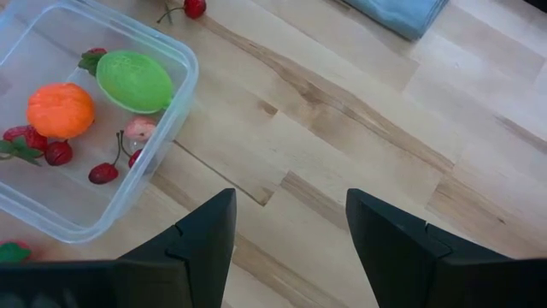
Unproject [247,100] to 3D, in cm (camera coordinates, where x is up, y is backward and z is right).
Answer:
(5.4, -28.7, -2.6)

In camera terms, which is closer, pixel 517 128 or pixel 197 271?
pixel 197 271

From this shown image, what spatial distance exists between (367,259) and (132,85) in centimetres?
22.7

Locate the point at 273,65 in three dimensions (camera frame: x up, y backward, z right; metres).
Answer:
(0.093, -0.295, 0.001)

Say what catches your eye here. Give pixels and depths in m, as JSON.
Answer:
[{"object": "orange ball", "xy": [60, 109], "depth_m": 0.238}, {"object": "green ball", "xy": [135, 81], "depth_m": 0.234}]

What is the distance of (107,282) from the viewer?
34 millimetres

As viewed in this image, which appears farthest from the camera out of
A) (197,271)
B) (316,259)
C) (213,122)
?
(213,122)

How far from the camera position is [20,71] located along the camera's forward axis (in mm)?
286

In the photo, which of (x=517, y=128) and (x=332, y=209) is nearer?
(x=332, y=209)

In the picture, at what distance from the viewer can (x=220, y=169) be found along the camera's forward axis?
272 millimetres

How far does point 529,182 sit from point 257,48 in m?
0.309

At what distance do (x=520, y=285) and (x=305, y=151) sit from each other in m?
0.236

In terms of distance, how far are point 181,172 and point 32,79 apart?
0.186 metres

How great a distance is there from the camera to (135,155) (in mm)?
255

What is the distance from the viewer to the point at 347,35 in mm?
305

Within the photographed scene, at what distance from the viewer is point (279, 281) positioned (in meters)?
0.253

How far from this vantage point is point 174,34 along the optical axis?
29.9 cm

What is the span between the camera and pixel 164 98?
0.825 feet
